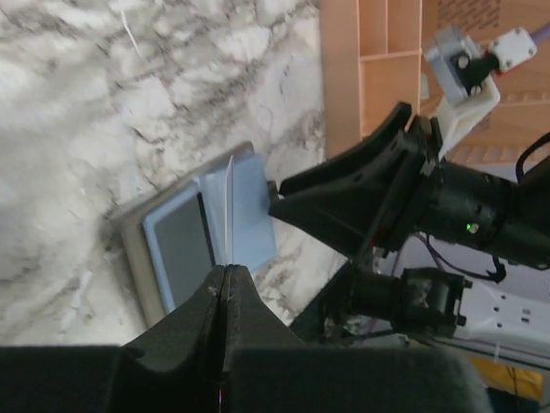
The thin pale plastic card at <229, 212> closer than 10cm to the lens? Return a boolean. false
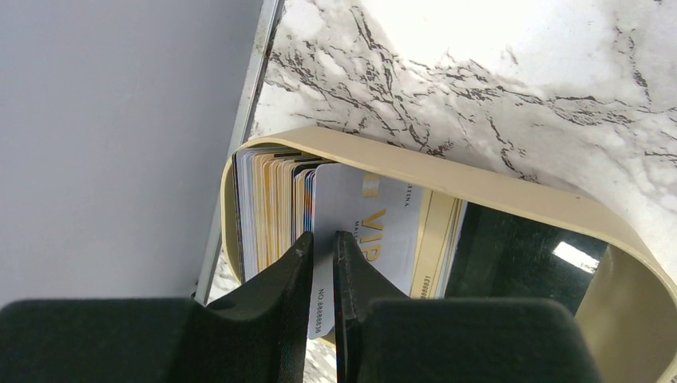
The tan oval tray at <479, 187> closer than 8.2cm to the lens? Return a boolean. false
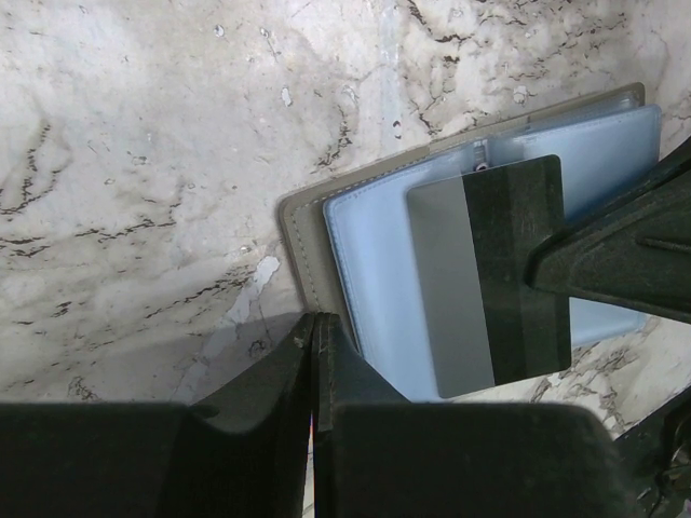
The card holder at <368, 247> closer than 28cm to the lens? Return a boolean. true
